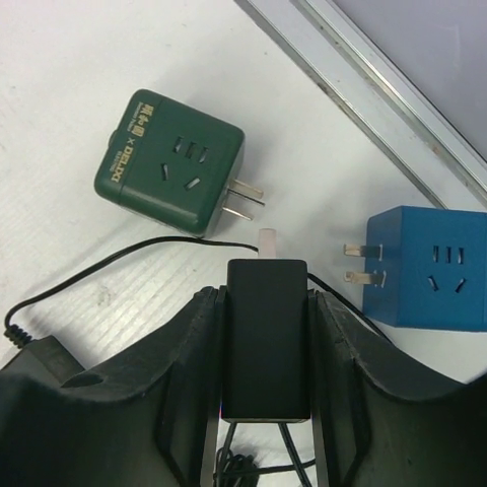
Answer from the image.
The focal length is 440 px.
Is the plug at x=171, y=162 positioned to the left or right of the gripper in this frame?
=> left
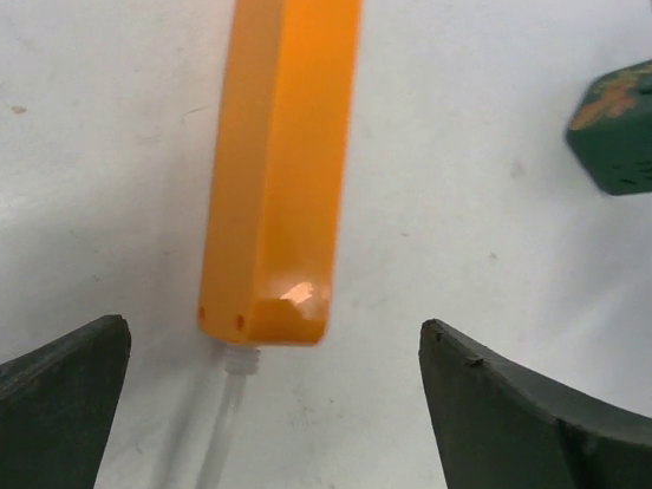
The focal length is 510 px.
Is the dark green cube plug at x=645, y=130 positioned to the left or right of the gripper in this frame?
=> right
